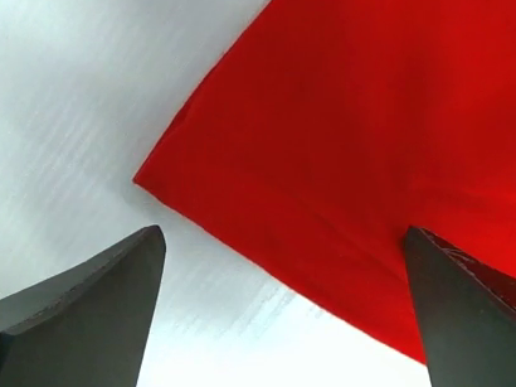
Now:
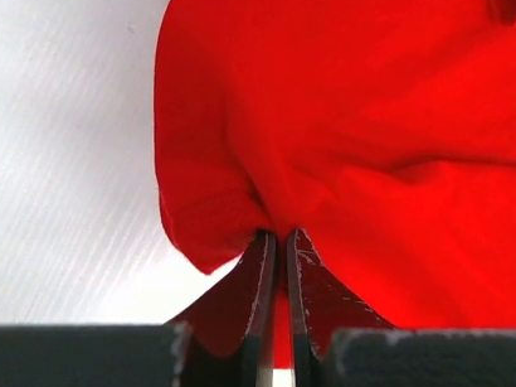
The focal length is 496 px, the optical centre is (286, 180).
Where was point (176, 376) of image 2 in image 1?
on the gripper
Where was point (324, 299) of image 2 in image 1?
on the gripper
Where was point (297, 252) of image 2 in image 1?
on the gripper
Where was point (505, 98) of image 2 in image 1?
out of view
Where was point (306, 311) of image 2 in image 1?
on the gripper
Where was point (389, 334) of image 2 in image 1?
on the gripper
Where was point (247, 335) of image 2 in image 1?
on the gripper
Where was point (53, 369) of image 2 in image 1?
on the gripper
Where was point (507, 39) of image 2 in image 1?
out of view
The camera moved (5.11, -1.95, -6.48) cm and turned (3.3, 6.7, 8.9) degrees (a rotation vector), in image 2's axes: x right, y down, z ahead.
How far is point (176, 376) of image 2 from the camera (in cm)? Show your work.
Match in image 1: it moves with the camera, so can't triangulate
Depth ≈ 3.6 cm
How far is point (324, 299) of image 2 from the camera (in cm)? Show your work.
Match in image 1: it moves with the camera, so can't triangulate
Depth ≈ 9.1 cm
